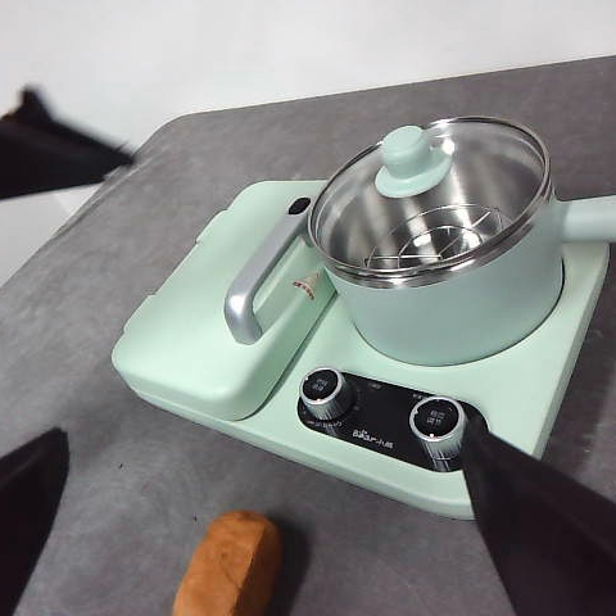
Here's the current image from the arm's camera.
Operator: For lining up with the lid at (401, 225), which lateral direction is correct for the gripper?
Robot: right
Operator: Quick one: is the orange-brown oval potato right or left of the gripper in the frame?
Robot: left
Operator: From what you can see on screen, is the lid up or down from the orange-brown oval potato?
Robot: up
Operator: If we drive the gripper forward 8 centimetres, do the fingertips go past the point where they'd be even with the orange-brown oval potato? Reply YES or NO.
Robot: NO
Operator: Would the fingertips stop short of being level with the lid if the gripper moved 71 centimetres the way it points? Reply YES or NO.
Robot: NO
